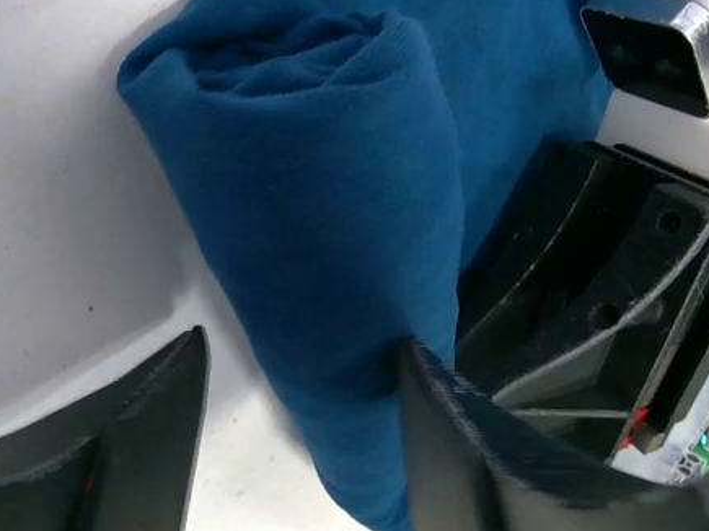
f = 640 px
1. I'm trying to tell which is farther from the camera, the surface at x=594, y=139 or the surface at x=85, y=339.
(1) the surface at x=85, y=339 (2) the surface at x=594, y=139
(2)
2. Which would the camera see as farther away: the surface at x=592, y=147 or the surface at x=163, y=223?
(1) the surface at x=592, y=147 (2) the surface at x=163, y=223
(1)
3. the camera and the surface at x=292, y=372 more than 29 centimeters apart?
(1) No (2) Yes
(1)
4. Distance of the surface at x=163, y=223 relative to the surface at x=594, y=139?
(1) 34.1 centimeters (2) 17.5 centimeters
(2)
5. How long would a straight line from the surface at x=581, y=333 to the surface at x=592, y=147 be?
(1) 7.6 centimeters (2) 4.9 centimeters
(1)
6. How much more depth does the surface at x=581, y=333 have than the surface at x=66, y=276?
(1) 6.0 centimeters (2) 3.8 centimeters
(1)
